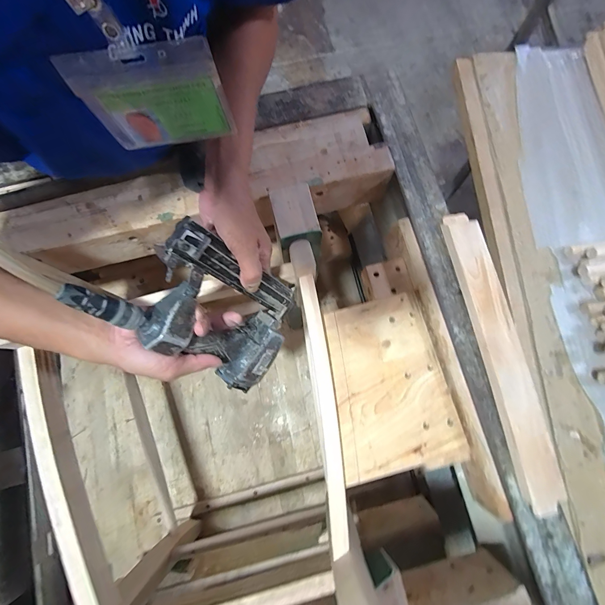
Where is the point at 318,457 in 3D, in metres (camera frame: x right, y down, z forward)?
(0.042, 0.397, 0.812)

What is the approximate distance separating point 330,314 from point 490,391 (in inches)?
9.41

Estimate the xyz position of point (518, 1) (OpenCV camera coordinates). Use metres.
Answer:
(1.072, -1.493, 1.570)

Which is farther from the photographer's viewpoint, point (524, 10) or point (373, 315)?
point (524, 10)

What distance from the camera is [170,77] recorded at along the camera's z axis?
219 mm

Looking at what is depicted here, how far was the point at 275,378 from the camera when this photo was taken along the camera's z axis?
85.7 centimetres

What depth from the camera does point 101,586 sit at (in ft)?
1.349

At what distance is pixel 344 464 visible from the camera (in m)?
0.432

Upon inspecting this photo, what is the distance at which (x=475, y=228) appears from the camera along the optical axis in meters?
0.462

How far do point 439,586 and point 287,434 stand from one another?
463 millimetres

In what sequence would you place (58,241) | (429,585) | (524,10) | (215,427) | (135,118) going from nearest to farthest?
1. (135,118)
2. (429,585)
3. (58,241)
4. (215,427)
5. (524,10)

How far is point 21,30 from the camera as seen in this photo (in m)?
0.175

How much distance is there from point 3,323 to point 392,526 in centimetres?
68.7

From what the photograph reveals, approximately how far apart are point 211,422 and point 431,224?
70.9 centimetres

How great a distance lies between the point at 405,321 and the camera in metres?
0.481

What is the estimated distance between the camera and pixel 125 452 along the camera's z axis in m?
0.817

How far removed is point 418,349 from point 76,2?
482mm

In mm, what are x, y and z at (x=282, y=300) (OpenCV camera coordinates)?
(-29, -4, 456)

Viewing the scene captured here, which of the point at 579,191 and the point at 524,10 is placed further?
the point at 524,10

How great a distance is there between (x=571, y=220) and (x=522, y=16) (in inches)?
68.65

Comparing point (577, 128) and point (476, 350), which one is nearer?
point (476, 350)

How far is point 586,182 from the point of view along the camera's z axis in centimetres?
55.6

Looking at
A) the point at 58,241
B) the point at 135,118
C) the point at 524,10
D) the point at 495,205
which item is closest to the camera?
the point at 135,118
